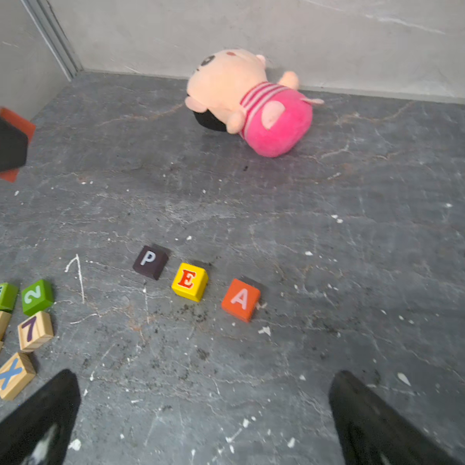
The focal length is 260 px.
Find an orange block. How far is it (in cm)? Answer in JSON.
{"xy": [241, 299], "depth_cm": 25.4}
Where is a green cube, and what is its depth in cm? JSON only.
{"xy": [37, 297], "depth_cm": 30.6}
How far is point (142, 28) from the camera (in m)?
0.51
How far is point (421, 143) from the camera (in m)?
0.32
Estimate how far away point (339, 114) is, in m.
0.37
